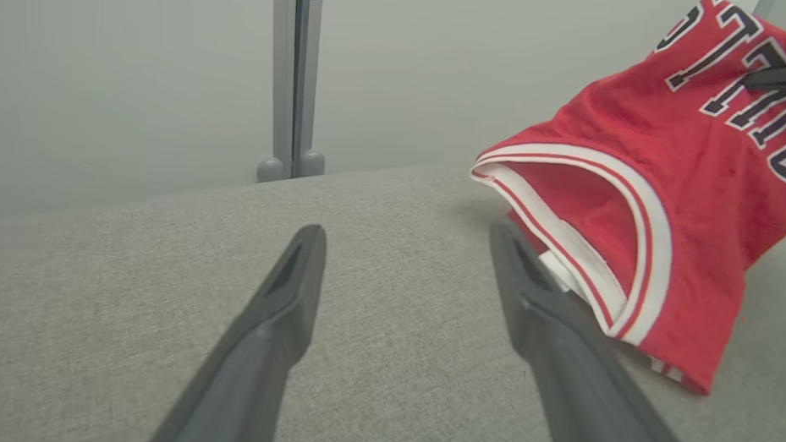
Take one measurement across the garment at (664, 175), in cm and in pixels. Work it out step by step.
True size ≈ 19.8 cm
Edge pixels: (580, 294), (770, 26)
Apparent size = √((770 - 580)² + (294 - 26)²) = 329 px
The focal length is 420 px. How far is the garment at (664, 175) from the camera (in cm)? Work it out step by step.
Distance = focal length × true size / apparent size = 420 × 19.8 / 329 = 25.3 cm
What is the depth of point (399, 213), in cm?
32.5
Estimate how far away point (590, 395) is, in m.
0.06
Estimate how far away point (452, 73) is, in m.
0.75
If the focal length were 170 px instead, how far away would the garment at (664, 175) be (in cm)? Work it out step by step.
Distance = focal length × true size / apparent size = 170 × 19.8 / 329 = 10.2 cm
